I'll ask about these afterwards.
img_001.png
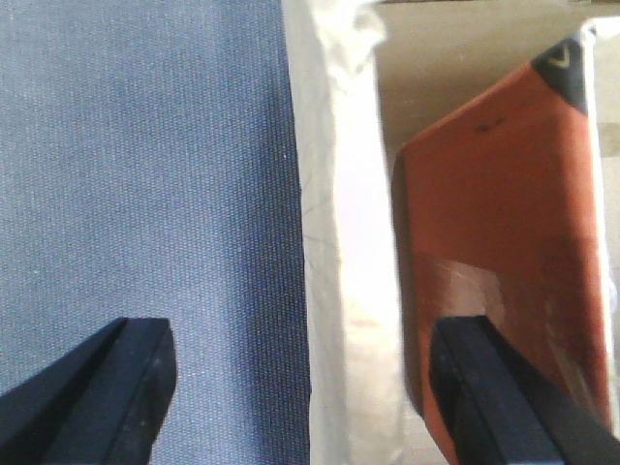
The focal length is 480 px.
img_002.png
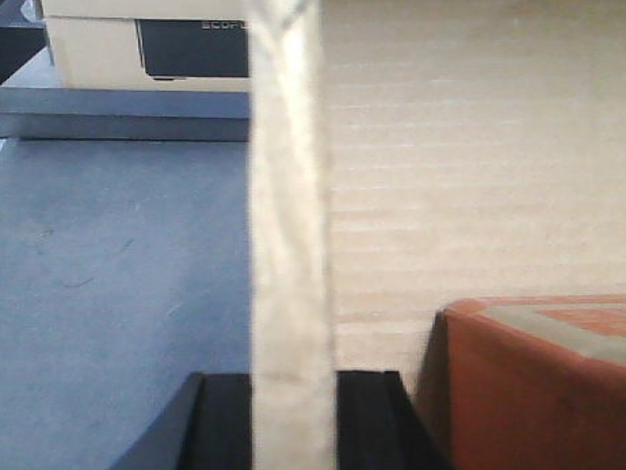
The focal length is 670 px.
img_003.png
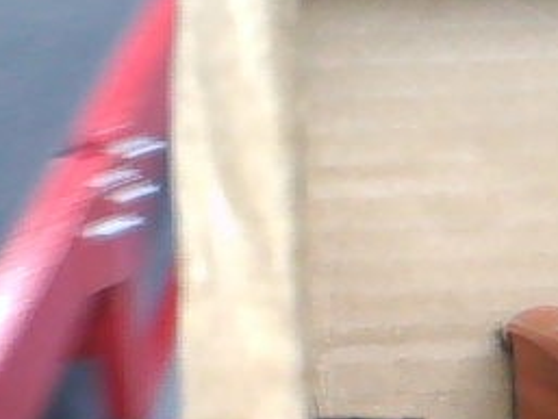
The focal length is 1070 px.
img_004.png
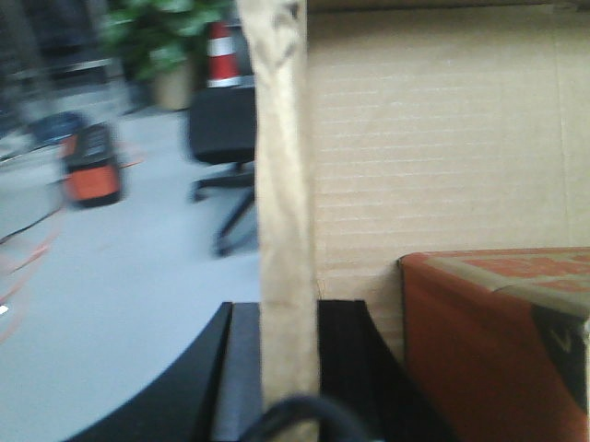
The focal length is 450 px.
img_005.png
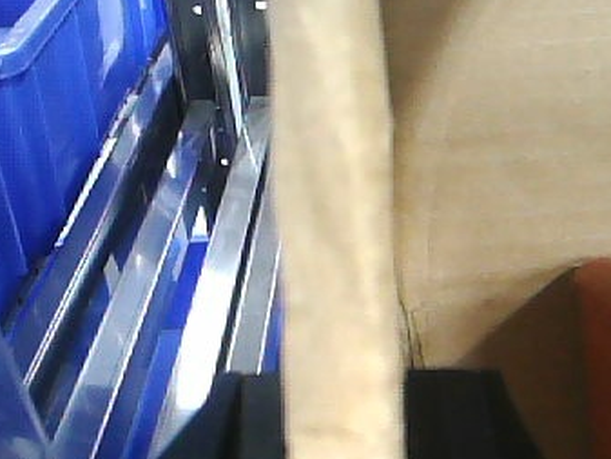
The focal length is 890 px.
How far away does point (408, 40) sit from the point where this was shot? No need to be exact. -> Roughly 24cm from the viewpoint.
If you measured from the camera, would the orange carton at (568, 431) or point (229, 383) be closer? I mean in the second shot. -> Point (229, 383) is nearer the lens.
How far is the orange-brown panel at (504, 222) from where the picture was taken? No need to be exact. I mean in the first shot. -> That's 14cm.
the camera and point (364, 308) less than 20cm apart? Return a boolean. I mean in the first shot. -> true
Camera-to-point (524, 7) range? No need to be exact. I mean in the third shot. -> 26cm, roughly.
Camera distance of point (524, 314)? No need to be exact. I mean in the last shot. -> 24cm, roughly.
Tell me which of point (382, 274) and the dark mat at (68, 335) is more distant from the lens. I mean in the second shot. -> The dark mat at (68, 335).
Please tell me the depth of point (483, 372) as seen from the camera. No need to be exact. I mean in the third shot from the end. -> I'd estimate 26cm.
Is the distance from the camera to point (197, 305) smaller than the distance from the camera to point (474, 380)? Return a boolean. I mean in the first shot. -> false
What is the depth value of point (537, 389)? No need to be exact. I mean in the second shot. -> The depth is 18cm.
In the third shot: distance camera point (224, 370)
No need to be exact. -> Looks like 8cm.
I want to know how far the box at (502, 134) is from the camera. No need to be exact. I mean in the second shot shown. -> That's 26cm.
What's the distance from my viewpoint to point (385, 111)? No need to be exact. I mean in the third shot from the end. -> It's roughly 26cm from the lens.
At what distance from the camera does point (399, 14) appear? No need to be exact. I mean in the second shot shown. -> Roughly 26cm.
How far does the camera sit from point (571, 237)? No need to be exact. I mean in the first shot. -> 11cm from the camera.
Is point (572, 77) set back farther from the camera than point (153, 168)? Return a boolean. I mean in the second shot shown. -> false
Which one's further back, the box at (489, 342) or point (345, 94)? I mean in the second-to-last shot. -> Point (345, 94) is deeper.
